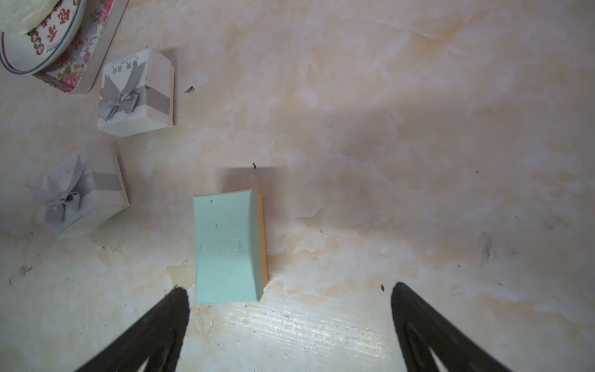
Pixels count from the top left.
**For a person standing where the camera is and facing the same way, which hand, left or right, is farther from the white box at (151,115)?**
Right

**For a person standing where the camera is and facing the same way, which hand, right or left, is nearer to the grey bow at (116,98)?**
Left

